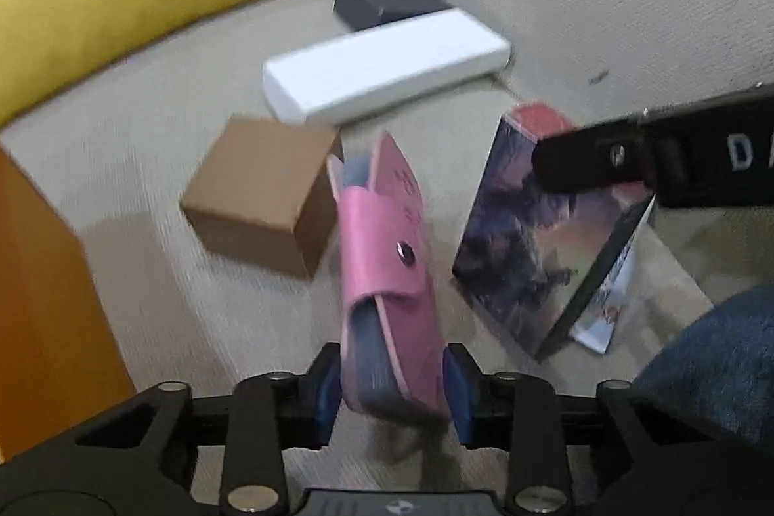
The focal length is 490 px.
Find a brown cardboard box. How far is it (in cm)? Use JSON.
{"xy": [258, 195], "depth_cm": 19.0}
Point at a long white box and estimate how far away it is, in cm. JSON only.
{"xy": [390, 71], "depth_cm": 25.5}
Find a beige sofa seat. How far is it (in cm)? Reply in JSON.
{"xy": [167, 274], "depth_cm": 22.1}
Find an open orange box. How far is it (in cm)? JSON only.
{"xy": [29, 274], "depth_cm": 14.5}
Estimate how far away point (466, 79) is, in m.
0.288
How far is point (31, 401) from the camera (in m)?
0.105
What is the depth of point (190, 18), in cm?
34.0
